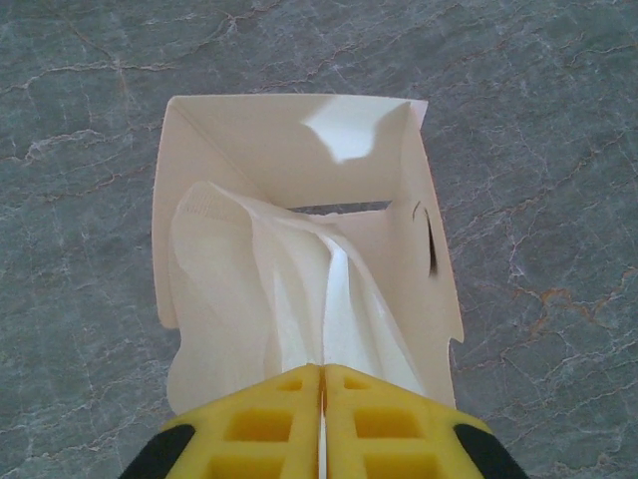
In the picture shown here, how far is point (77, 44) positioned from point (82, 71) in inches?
0.67

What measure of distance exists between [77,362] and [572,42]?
12.87 inches

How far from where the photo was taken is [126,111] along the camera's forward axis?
0.212 meters

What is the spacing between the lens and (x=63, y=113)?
210mm

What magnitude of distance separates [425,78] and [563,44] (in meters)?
0.089

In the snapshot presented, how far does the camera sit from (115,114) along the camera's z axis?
0.211m

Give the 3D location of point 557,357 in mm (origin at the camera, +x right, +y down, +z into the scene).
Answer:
(122, 63, 200)

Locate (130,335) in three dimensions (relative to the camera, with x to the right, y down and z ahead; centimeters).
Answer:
(-9.6, 5.0, 19.3)

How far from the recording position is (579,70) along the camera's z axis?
229 mm

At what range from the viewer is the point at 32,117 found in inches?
8.22

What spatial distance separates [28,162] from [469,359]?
253 millimetres

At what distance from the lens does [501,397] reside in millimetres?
196

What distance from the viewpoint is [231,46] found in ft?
0.725

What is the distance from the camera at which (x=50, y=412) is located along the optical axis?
0.608ft

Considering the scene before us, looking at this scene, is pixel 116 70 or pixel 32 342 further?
pixel 116 70

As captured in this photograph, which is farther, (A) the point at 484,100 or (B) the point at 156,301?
(A) the point at 484,100

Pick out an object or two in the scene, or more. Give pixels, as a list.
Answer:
- box (300, 140)
